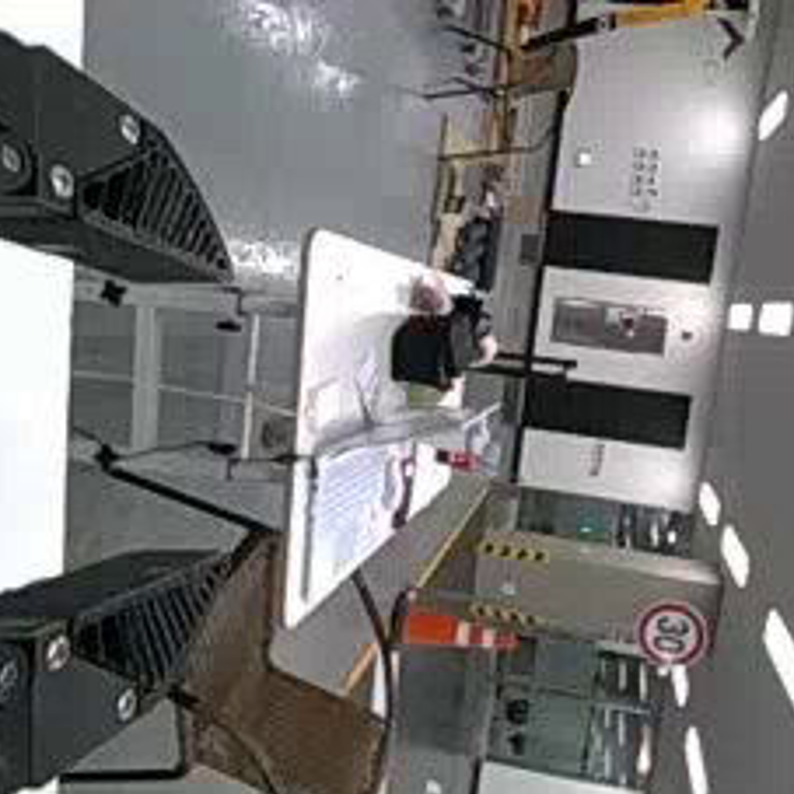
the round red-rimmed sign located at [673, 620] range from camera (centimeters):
505.7
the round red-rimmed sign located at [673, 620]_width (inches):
18.1
